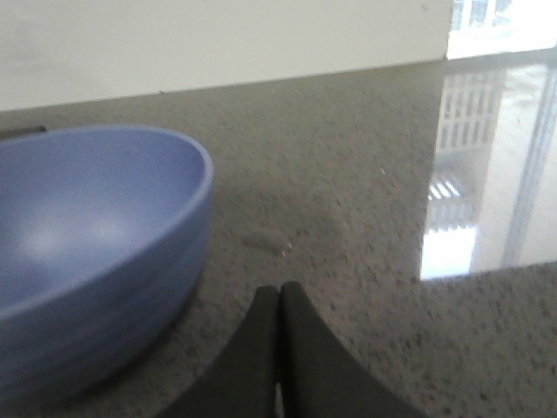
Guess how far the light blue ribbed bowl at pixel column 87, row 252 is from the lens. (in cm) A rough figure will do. That's 24 cm.
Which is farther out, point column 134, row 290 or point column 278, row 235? My answer is point column 278, row 235.
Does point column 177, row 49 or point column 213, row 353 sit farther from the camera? Point column 177, row 49, by depth.
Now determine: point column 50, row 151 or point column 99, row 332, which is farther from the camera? It would be point column 50, row 151.
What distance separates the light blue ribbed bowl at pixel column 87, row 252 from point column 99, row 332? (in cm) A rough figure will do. About 12 cm apart.
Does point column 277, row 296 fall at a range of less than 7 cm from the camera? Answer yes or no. no
